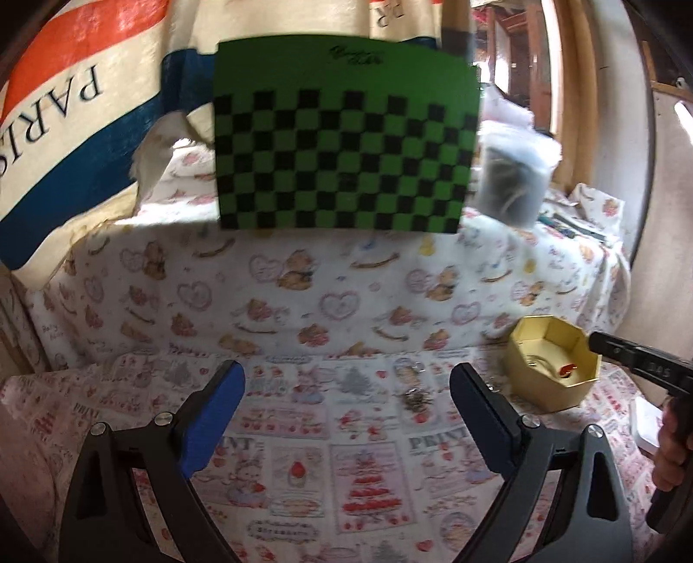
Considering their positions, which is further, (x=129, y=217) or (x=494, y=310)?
(x=494, y=310)

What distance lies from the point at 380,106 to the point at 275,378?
0.235 metres

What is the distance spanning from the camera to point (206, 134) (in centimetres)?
15.2

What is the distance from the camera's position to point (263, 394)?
0.215m

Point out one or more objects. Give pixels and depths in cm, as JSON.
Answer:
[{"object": "green checkered box", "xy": [342, 152], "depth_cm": 14.8}]

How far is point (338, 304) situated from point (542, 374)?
8.36 inches

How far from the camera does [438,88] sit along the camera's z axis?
12.5 cm

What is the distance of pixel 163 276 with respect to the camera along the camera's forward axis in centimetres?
20.0

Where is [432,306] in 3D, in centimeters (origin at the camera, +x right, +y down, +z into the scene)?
(8.6, 1.7, 24.9)

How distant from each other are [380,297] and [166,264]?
19.5cm

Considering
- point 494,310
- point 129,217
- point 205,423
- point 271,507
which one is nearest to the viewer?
point 205,423

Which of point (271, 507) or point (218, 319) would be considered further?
point (218, 319)

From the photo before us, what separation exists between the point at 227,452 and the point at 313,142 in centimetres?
22.4

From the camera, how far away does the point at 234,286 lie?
0.700ft

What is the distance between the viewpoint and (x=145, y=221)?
0.594 feet

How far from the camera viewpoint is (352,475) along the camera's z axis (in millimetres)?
160

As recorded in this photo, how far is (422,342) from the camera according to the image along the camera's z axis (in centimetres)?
27.6

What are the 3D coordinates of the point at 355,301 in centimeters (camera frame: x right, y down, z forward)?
(1.0, 1.1, 23.7)
